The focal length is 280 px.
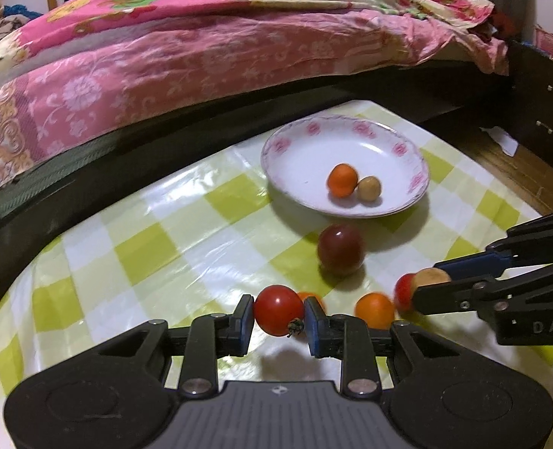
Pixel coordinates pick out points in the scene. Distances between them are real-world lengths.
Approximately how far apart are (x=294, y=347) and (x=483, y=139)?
126.9cm

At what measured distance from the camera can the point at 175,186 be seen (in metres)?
0.310

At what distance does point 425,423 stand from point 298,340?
16.5 cm

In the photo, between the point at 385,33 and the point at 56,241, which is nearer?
the point at 56,241

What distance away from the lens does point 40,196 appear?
0.243 m

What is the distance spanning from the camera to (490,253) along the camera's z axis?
5.53 inches

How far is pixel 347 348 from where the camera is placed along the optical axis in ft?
0.268

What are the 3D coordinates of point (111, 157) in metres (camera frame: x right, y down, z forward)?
(-0.191, -0.080, 0.281)

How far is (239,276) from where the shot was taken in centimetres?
23.8

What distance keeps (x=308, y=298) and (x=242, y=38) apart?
320mm

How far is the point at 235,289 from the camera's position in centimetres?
22.9

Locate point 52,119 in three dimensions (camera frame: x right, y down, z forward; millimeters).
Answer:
(-242, -118, 218)

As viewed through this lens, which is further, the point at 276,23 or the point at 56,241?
the point at 276,23

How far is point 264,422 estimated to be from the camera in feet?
0.149

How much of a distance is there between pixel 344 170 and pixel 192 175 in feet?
0.572

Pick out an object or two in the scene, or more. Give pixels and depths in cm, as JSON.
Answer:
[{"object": "red tomato", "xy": [277, 309], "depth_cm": 14.4}]

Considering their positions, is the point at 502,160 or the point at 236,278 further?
the point at 502,160

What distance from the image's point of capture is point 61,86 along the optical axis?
0.213 metres
